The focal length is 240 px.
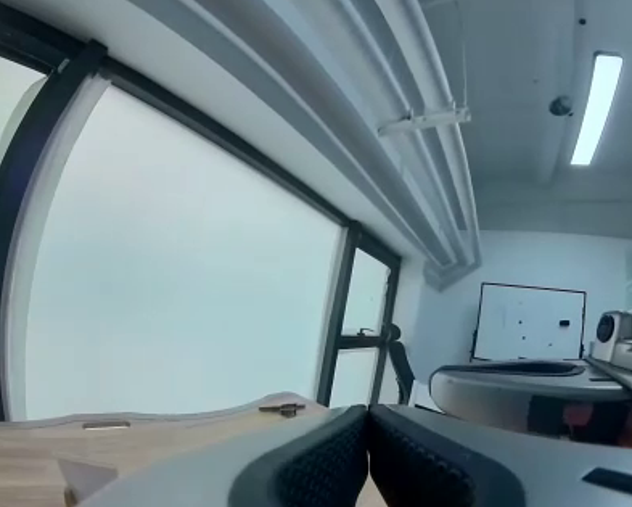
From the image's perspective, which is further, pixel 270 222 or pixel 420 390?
pixel 270 222

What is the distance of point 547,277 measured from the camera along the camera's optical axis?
203.2cm

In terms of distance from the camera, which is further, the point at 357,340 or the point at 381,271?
the point at 381,271

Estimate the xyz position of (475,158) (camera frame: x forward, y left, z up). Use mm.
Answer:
(2522, -1874, 1231)

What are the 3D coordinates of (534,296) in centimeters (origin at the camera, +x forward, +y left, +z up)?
(189.2, -227.7, -38.8)

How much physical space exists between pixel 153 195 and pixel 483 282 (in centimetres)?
288.7

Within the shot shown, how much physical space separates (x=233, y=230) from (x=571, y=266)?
11.079ft

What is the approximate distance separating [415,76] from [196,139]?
0.874 meters

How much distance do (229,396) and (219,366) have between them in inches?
6.94

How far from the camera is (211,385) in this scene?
99.4 centimetres

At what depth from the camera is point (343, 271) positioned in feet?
5.346

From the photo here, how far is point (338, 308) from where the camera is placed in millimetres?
1577

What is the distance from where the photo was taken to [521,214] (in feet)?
7.981

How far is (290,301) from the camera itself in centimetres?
137.4

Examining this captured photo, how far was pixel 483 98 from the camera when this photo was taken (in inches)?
69.27

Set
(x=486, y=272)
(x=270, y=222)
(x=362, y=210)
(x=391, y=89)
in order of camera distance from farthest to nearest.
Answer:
(x=486, y=272)
(x=362, y=210)
(x=270, y=222)
(x=391, y=89)

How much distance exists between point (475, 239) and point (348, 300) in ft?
4.334

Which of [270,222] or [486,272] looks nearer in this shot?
[270,222]

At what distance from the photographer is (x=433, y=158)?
128.1 centimetres

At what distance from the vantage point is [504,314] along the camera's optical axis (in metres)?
2.039

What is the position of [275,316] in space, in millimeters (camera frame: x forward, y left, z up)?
(1295, 224, -336)

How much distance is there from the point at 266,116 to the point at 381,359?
6.989 feet

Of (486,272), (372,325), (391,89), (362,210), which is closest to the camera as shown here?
(391,89)
